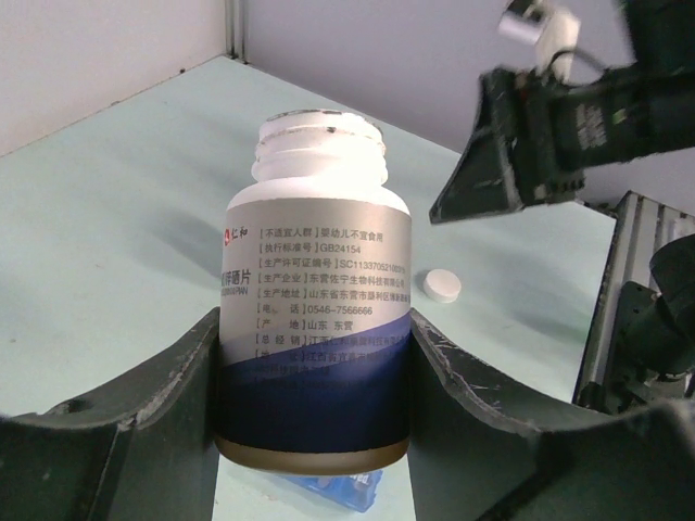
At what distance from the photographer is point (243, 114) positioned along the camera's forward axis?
713 millimetres

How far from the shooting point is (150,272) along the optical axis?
47.5 cm

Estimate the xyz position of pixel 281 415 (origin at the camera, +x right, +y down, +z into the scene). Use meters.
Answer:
(-0.014, 0.034, 0.101)

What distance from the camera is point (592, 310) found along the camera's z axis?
0.539 m

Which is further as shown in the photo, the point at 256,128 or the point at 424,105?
the point at 424,105

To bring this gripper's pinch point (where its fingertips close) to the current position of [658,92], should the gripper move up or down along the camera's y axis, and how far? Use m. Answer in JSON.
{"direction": "up", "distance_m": 0.122}

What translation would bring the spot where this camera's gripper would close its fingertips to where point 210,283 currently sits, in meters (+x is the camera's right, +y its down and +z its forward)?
(-0.134, 0.005, 0.330)

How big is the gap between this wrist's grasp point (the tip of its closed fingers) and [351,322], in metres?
0.045

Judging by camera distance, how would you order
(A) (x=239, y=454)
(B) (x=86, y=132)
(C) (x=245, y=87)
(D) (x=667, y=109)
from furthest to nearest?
1. (C) (x=245, y=87)
2. (B) (x=86, y=132)
3. (D) (x=667, y=109)
4. (A) (x=239, y=454)

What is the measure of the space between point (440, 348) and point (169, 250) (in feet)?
1.469

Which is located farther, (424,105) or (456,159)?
(424,105)

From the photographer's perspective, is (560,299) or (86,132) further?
(86,132)

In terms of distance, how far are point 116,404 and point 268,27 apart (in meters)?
0.901

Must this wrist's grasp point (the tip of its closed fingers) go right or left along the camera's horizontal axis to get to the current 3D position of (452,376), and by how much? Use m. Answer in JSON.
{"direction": "right", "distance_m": 0.030}

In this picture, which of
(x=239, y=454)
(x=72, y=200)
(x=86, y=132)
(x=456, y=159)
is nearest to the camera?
(x=239, y=454)

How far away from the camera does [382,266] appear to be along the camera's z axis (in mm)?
112

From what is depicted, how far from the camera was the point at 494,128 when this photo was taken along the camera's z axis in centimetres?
33.8

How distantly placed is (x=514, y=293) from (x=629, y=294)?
13.6 cm

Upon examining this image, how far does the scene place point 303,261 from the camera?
0.106 metres

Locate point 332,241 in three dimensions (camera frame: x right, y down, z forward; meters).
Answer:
(-0.003, -0.004, 0.106)

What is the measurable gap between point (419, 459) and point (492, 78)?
0.952 feet

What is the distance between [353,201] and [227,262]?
35 mm

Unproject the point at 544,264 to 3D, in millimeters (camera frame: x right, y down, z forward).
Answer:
(240, 5, 582)

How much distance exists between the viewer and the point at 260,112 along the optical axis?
72.7 cm

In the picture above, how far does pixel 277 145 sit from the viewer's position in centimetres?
11.7

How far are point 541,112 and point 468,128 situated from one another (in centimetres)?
46.6

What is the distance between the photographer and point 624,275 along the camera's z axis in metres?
0.587
